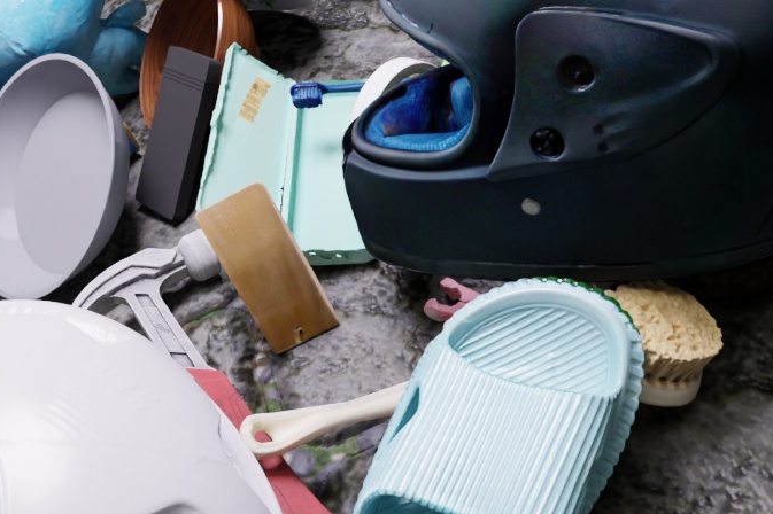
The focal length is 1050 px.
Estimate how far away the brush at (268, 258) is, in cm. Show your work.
Opposite edges: (227, 196), (310, 340)
Physical span across the view ≈ 11.1 cm
Apparent span = √((310 − 227)² + (340 − 196)²) = 166 px
Distance = focal length × physical span ÷ apparent span = 1050 × 11.1 ÷ 166 = 70.2 cm
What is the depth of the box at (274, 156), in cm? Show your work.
Opposite edges: (229, 48), (370, 261)
Physical span across the view ≈ 19.3 cm
Apparent span = √((370 − 229)² + (261 − 48)²) = 255 px
Distance = focal length × physical span ÷ apparent span = 1050 × 19.3 ÷ 255 = 79.5 cm
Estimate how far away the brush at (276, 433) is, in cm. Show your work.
Opposite edges: (241, 424), (706, 364)
Physical span across the view ≈ 26.0 cm
Apparent span = √((706 − 241)² + (424 − 364)²) = 469 px
Distance = focal length × physical span ÷ apparent span = 1050 × 26.0 ÷ 469 = 58.2 cm
